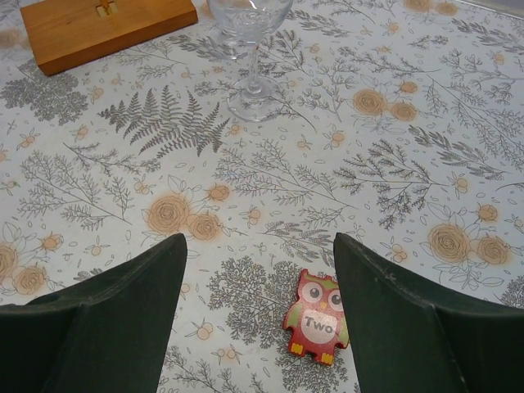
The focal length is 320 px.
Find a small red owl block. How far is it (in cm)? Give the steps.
Position in the image: (315, 318)
Endpoints: (308, 353), (333, 280)
Apparent span = √((333 - 308)² + (353 - 280)²) = 77 px
Real span ≈ 6.3 cm
Distance from the camera = focal length × real span / apparent span = 320 × 6.3 / 77 = 26.2 cm
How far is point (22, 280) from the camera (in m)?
0.303
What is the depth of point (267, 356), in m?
0.273
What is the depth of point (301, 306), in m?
0.271
